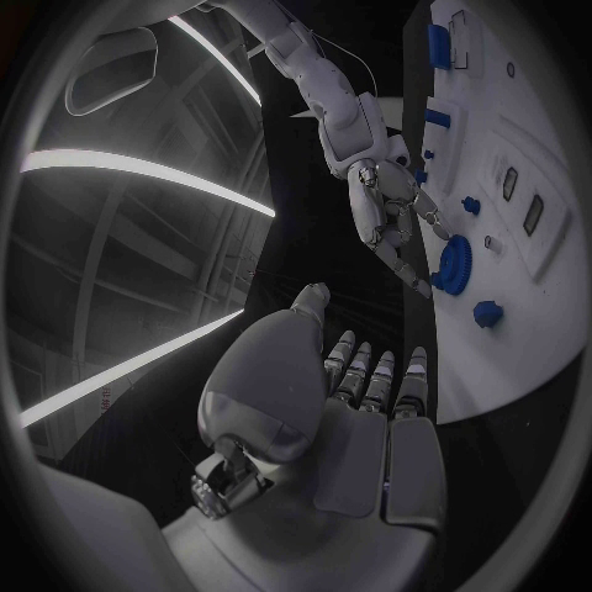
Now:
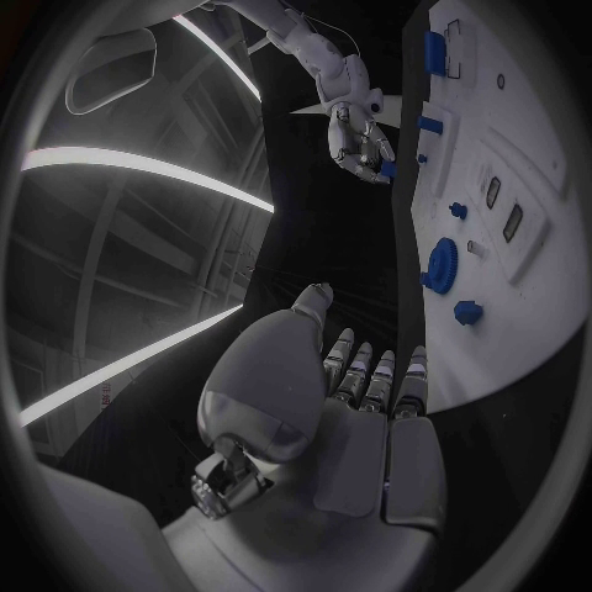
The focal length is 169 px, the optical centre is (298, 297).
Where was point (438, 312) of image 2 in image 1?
[450, 315]
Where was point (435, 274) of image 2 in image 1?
[448, 274]
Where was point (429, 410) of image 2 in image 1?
[443, 420]
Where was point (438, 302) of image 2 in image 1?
[450, 304]
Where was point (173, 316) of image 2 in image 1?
[173, 321]
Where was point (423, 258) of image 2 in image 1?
[432, 258]
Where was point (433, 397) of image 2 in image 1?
[447, 407]
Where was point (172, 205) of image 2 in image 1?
[172, 209]
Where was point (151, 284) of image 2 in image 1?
[151, 288]
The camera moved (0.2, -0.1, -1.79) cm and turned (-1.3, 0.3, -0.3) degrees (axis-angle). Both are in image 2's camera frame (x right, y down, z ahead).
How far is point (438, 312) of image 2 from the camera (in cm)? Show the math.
Match in image 1: (450, 315)
Lens distortion: too large to triangulate
Estimated depth ≈ 16.9 cm
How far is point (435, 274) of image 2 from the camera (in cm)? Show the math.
Match in image 1: (448, 274)
Lens distortion: too large to triangulate
Estimated depth ≈ 15.7 cm
